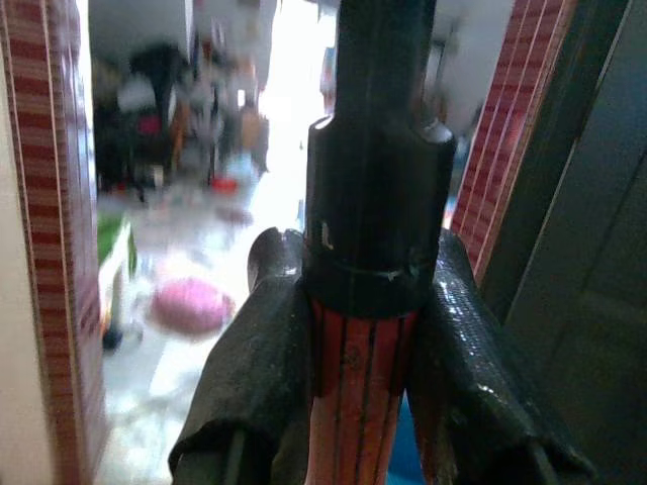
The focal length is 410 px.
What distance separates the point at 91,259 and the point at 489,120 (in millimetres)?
910

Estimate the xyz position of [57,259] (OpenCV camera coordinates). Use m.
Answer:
(-0.465, 0.031, 0.710)

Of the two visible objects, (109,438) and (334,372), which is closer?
(334,372)

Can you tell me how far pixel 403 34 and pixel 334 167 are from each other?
0.067 feet

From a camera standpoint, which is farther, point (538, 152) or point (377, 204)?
point (538, 152)

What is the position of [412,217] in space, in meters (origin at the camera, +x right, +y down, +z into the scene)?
(0.013, -0.004, 0.063)

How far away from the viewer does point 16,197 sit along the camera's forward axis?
0.649 meters

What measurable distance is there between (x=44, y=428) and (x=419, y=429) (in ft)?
3.476

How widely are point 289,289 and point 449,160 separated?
3.5 centimetres

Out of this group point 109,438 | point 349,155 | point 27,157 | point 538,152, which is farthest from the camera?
point 109,438

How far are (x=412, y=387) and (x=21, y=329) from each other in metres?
0.914

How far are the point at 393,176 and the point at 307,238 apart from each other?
0.020 m

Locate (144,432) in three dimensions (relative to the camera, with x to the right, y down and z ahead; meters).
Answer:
(-0.487, 0.512, 1.097)

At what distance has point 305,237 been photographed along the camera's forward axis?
0.243 ft

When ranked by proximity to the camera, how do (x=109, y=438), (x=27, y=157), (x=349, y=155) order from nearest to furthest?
(x=349, y=155) → (x=27, y=157) → (x=109, y=438)

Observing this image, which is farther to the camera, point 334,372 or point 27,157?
point 27,157

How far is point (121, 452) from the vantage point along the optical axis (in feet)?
3.395

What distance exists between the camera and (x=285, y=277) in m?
0.078

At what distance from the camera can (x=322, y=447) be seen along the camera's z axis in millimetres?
89

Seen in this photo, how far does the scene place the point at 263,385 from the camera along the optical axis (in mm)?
56

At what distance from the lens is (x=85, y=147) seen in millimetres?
732

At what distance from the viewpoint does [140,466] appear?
1009 mm

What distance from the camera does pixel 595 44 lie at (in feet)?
2.532
